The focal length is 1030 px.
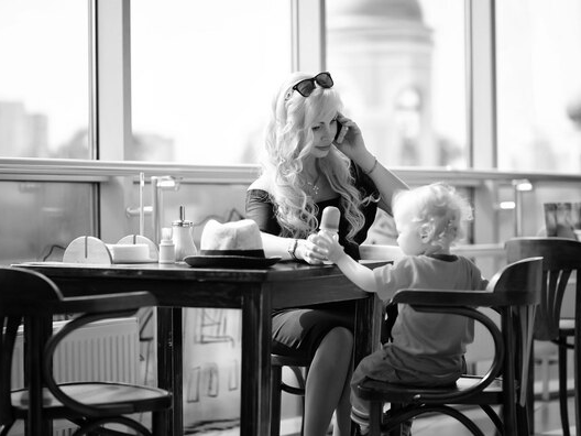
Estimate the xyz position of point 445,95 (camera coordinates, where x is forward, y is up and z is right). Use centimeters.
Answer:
(537, 64, 80)

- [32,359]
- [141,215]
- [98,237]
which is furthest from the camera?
[98,237]

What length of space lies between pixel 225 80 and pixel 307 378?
1.78 metres

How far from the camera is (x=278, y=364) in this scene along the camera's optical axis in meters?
3.07

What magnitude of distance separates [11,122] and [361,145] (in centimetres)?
124

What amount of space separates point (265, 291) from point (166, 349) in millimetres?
877

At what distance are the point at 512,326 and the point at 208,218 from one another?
1849 millimetres

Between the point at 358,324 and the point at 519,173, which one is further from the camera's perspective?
the point at 519,173

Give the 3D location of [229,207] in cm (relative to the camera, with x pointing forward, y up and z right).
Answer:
(420, 4, -25)

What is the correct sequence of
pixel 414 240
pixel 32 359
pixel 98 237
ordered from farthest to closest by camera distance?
1. pixel 98 237
2. pixel 414 240
3. pixel 32 359

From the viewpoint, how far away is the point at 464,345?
2.65 m

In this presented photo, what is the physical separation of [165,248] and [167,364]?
19.9 inches

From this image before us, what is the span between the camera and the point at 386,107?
5.26 m

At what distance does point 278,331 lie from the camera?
3082 mm

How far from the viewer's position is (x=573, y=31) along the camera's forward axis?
594 centimetres

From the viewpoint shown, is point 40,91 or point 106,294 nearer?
point 106,294

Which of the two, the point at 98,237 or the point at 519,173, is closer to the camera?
the point at 98,237

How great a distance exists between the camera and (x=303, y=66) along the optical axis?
454cm

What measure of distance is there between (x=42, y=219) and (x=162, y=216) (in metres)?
0.45

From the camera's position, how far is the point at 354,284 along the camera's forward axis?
109 inches

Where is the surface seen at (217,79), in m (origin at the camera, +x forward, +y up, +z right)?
(4.31, 0.58, -0.31)

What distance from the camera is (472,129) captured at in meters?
5.39

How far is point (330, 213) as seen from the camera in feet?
8.76
